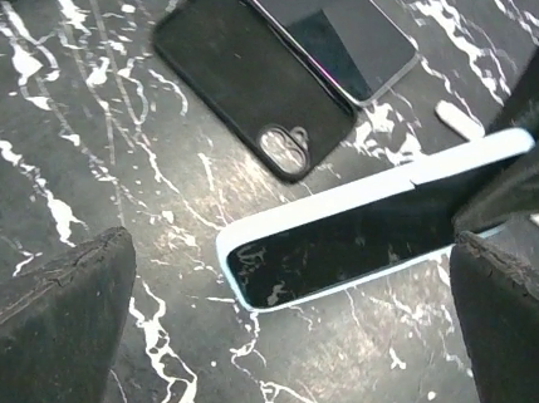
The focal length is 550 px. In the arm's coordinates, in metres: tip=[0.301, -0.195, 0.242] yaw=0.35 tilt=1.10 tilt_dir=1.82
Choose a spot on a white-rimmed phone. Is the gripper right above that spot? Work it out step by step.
White-rimmed phone: pixel (337, 239)
Spot straight below the gripper: (255, 255)
Offset right in the picture ≈ 0.037 m
Offset up in the picture ≈ 0.008 m
Picture right, in the arm's axes = (cos(yaw), sin(yaw)) = (cos(0.35), sin(0.35)) = (0.939, 0.343)
Picture up, in the arm's axes = (-sin(yaw), cos(yaw)) = (-0.343, 0.939)
Move = offset right × picture right + offset up × picture up = 0.037 × (0.939, 0.343) + 0.008 × (-0.343, 0.939) = (0.032, 0.020) m
Target = tip + move = (0.301, -0.195) + (0.032, 0.020) = (0.333, -0.175) m
Length of the move = √(0.032² + 0.020²) = 0.038 m
Lined up (within 0.02 m)? 0.038 ≥ 0.02, so no
